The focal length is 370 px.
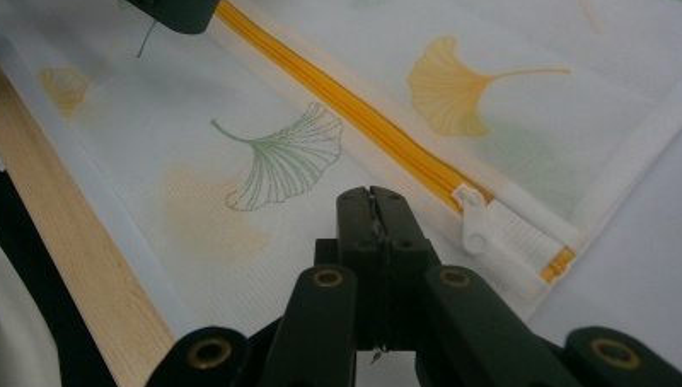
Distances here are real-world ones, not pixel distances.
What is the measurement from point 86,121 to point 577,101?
0.213 metres

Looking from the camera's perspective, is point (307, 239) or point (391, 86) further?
point (391, 86)

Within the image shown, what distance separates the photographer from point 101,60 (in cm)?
19.3

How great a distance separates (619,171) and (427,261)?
0.314ft

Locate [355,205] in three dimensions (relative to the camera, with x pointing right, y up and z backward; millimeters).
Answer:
(4, -3, -90)

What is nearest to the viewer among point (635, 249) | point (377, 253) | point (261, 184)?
point (377, 253)

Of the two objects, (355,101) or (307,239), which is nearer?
(307,239)

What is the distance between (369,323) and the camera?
73 millimetres

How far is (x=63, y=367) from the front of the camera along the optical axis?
0.681 ft

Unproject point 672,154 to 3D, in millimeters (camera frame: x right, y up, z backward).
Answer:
(112, 13, -126)

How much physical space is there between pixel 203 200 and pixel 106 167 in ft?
0.174

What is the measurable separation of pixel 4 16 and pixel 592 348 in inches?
12.55

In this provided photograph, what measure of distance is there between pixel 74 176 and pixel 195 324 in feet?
0.309

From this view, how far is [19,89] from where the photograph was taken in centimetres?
19.3

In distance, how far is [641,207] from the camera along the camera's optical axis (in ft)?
0.394

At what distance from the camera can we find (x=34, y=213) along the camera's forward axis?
183mm

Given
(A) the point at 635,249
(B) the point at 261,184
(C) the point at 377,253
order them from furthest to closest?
(B) the point at 261,184
(A) the point at 635,249
(C) the point at 377,253

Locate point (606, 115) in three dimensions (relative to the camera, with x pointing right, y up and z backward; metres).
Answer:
(0.096, 0.028, -0.134)

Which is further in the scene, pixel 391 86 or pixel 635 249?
pixel 391 86

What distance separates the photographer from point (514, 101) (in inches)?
5.63

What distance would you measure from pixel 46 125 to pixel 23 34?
77 mm

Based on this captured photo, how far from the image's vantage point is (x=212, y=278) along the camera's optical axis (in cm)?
13.3

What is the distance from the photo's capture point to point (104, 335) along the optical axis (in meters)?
0.148
